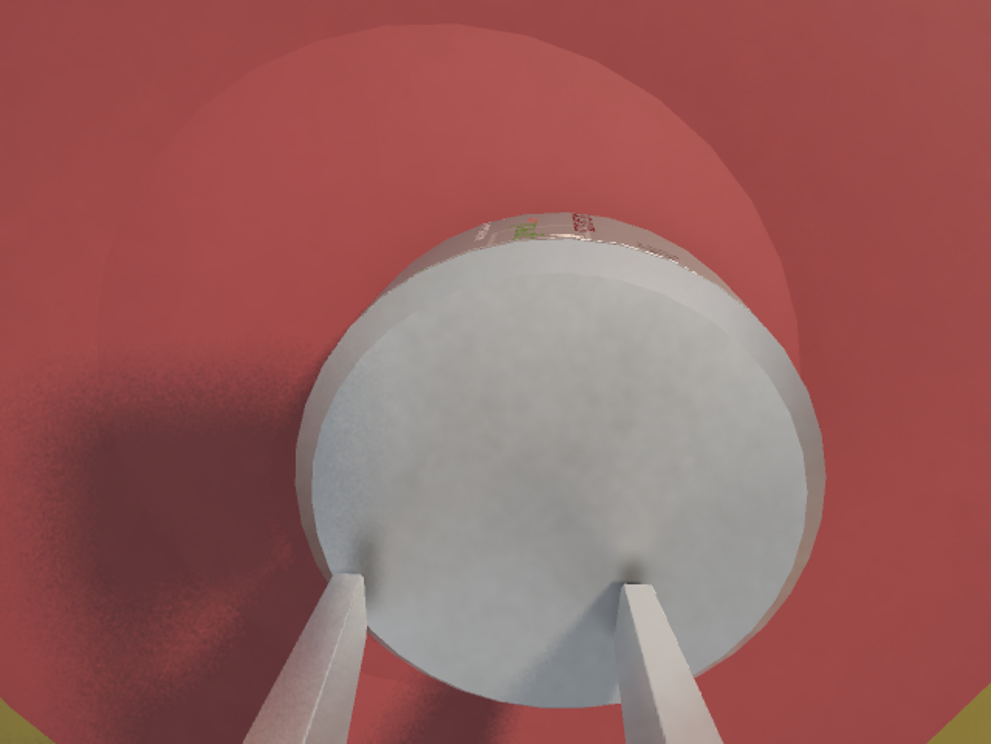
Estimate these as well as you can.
Give the vertical distance between the gripper's pointing direction and the plate located at column 389, row 143 in the hand-mounted camera view.
=> It's 0.065 m up.
Give the vertical distance between the gripper's pointing direction and the can located at column 558, row 458 in the hand-mounted camera view.
=> It's 0.025 m up.
Give the vertical distance between the gripper's pointing direction and point column 728, row 53 in the hand-mounted camera view.
=> It's 0.080 m up.
Give the vertical distance between the gripper's pointing direction and point column 607, row 154 in the hand-mounted camera view.
=> It's 0.063 m up.
Determine whether the plate located at column 389, row 143 is positioned to the right of the gripper in the frame.
=> no
